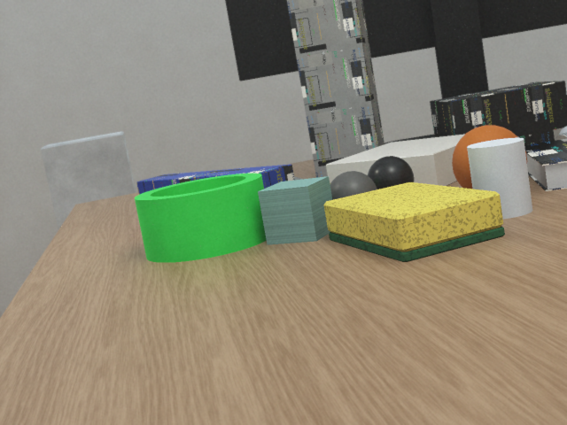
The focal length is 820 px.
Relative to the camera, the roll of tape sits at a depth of 60 centimeters.
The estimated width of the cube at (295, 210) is 5 centimeters.
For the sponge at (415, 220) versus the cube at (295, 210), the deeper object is the cube.
